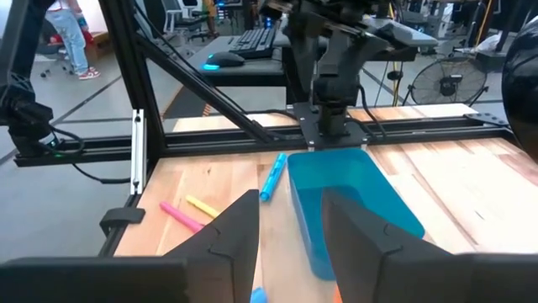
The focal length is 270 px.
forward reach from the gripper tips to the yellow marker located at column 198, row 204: 27.5 centimeters.
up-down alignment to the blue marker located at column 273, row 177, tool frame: Down by 14.6 centimeters.
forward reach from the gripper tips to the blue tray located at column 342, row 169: 31.4 centimeters.
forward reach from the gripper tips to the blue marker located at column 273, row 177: 32.7 centimeters.
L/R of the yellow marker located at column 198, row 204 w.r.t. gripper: Left.
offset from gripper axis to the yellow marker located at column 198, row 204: Left by 11.8 centimeters, down by 16.9 centimeters.
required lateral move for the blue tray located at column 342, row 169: Right.
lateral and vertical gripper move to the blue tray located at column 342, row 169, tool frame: Right by 11.2 centimeters, down by 12.6 centimeters.
